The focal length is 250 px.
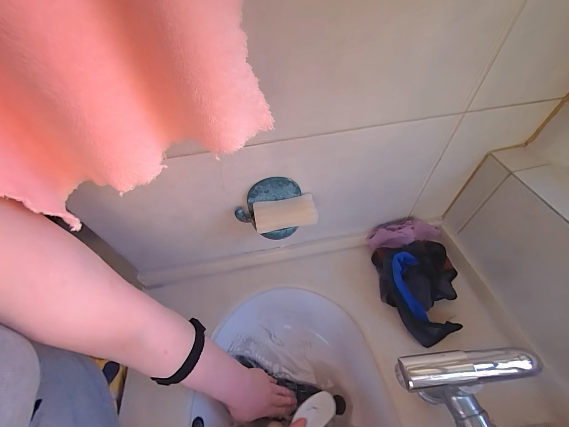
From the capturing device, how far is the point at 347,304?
521 mm

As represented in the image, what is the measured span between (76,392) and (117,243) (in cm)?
22.3

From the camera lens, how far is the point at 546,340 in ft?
1.310

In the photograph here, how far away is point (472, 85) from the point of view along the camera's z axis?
1.078 ft

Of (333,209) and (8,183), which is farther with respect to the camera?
(333,209)

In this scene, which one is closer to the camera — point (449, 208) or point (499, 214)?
point (499, 214)

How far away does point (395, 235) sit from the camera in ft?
1.699

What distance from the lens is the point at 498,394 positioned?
42.3 cm

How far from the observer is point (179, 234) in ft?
1.529

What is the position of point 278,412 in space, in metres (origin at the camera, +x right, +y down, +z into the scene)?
(-0.011, 0.401, 0.504)

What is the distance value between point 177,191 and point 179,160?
0.211ft

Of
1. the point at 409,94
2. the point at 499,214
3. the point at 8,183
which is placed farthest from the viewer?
the point at 499,214

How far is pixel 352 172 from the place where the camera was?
1.414 ft

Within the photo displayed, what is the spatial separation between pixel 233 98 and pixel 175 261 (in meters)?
0.425

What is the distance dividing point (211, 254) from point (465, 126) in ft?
1.649

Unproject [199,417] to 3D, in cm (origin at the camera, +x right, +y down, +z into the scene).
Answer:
(-15.3, 36.7, 44.9)

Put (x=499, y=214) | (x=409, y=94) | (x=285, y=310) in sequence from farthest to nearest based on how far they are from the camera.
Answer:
1. (x=285, y=310)
2. (x=499, y=214)
3. (x=409, y=94)

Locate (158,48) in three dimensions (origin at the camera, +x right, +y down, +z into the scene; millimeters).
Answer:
(-79, -103, 156)

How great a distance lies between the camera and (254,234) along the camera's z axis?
50.1 cm

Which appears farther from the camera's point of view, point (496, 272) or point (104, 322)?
point (496, 272)

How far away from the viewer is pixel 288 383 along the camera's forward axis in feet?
1.803

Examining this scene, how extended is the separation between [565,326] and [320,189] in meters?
0.428

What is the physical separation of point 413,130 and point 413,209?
21.5 cm
